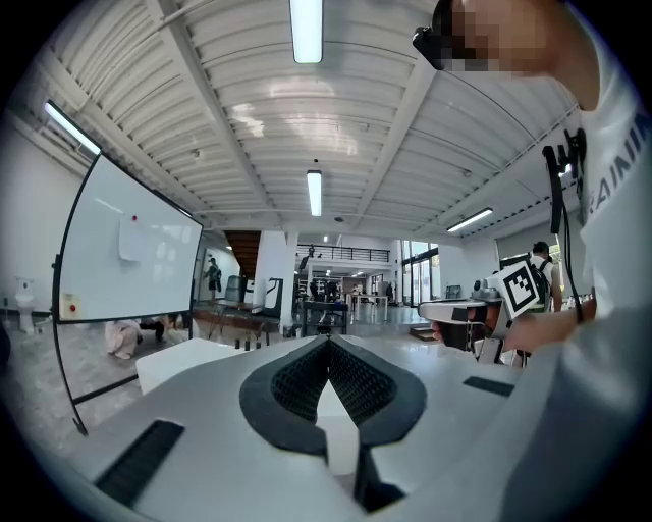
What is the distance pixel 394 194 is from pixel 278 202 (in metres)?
2.365

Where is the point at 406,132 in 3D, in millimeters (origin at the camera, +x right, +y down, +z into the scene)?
(890, -1439, 1321)

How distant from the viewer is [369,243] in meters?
5.572

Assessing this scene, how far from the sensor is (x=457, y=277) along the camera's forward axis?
424.6 centimetres

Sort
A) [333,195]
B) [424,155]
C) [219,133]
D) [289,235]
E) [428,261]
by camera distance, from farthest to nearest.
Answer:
[428,261], [289,235], [333,195], [424,155], [219,133]

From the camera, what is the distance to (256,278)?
12.725 feet

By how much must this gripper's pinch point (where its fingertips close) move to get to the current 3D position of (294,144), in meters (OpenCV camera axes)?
(-0.429, -1.523, 1.555)

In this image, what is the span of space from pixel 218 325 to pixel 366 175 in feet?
14.975

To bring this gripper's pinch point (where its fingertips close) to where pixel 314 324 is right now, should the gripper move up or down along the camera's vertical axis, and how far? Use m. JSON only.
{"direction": "down", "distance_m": 1.455}

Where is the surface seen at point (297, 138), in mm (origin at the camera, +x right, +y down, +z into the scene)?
(-367, -1487, 1574)

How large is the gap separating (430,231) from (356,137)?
3.720 meters

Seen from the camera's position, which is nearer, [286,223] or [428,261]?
[286,223]

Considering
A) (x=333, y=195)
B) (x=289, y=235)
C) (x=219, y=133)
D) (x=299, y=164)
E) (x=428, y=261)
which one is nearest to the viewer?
(x=219, y=133)

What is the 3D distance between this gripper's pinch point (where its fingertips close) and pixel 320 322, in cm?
362.7

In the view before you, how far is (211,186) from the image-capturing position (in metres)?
2.418

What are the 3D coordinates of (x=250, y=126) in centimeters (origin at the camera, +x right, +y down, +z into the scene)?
(-91.6, -156.3, 135.6)

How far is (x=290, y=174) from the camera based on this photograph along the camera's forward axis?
2263mm

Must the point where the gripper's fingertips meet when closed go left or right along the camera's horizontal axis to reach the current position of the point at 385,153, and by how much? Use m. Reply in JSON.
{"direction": "right", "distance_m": 0.700}

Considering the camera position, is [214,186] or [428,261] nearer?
[214,186]

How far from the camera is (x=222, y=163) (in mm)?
1897

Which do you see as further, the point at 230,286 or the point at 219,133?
the point at 230,286

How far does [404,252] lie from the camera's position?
537.6cm

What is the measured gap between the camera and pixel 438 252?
206.56 inches

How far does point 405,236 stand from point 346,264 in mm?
2081

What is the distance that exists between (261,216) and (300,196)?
154.3 cm

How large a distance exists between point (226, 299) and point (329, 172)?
4.837 meters

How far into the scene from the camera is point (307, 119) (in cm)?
132.3
